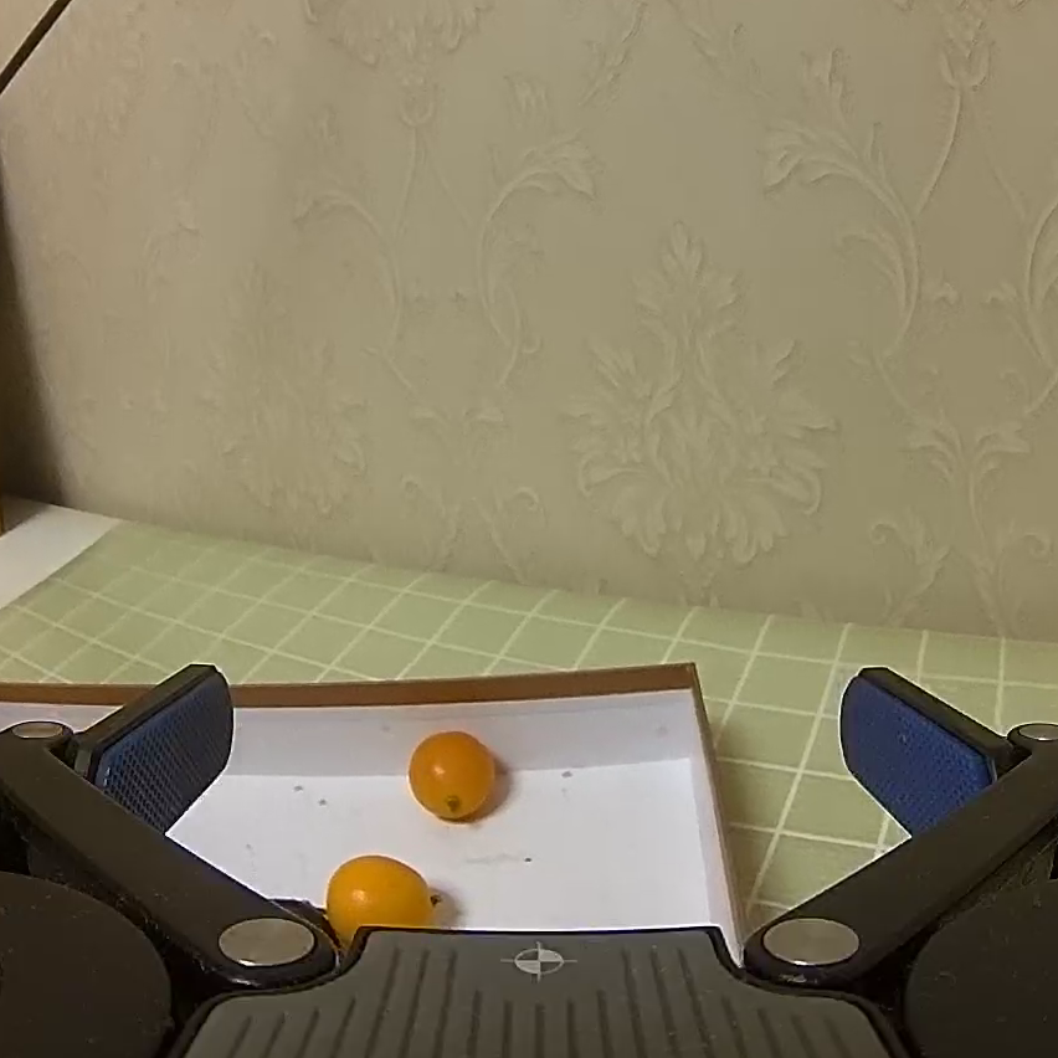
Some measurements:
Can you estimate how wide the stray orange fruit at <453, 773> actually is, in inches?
Approximately 1.3 inches.
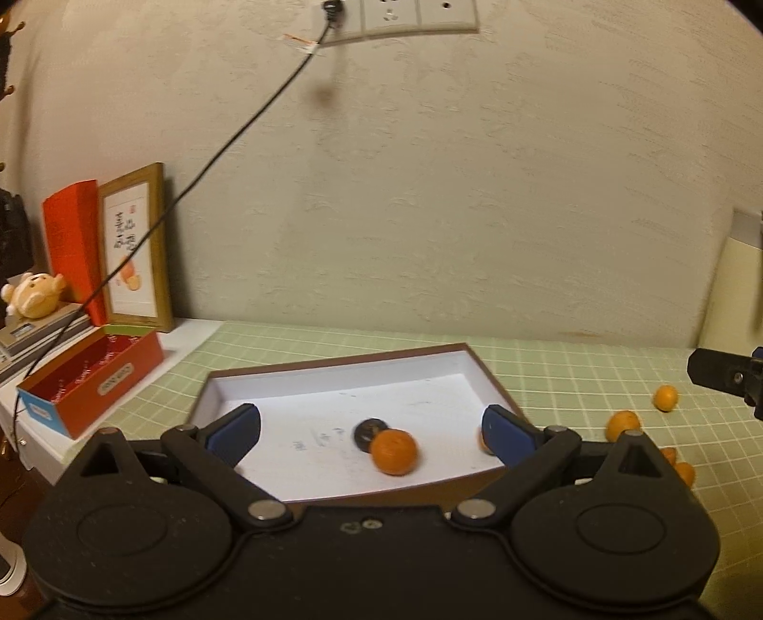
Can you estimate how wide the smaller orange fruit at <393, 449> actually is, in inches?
Approximately 1.6 inches.
